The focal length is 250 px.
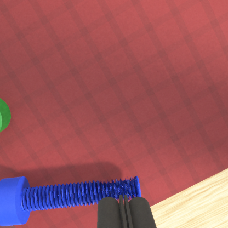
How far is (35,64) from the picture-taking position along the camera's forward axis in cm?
20.3

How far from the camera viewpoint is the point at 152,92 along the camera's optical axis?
8.37 inches

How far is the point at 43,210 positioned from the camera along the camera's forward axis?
23.1cm

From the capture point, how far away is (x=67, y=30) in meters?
0.20

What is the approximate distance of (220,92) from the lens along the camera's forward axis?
0.706 ft

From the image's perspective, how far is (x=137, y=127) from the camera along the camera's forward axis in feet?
0.72

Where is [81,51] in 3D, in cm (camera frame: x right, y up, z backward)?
(-2.6, 5.1, -20.3)

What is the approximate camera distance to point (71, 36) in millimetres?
200

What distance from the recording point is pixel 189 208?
9.35 inches

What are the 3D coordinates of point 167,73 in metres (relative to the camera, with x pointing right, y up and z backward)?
(0.044, 0.033, -0.210)
